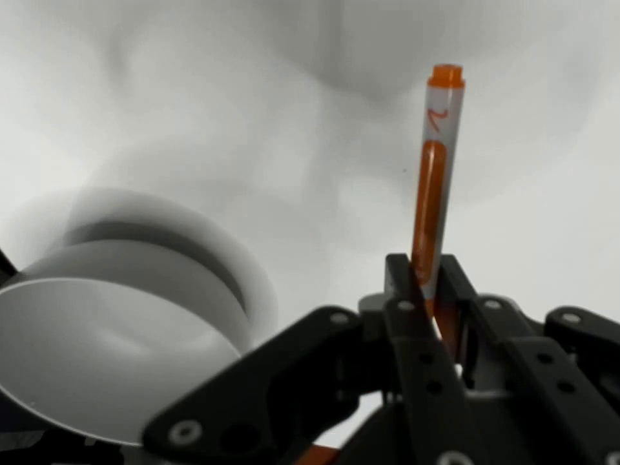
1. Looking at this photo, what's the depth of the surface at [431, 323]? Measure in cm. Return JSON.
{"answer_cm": 11.9}
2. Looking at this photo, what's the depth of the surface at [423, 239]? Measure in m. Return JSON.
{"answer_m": 0.154}
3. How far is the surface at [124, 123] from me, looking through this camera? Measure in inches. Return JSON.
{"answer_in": 10.5}
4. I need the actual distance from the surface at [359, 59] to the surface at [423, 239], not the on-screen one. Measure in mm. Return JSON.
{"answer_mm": 117}
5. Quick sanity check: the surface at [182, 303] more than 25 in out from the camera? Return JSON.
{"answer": false}
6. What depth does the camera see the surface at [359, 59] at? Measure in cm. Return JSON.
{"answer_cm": 23.1}
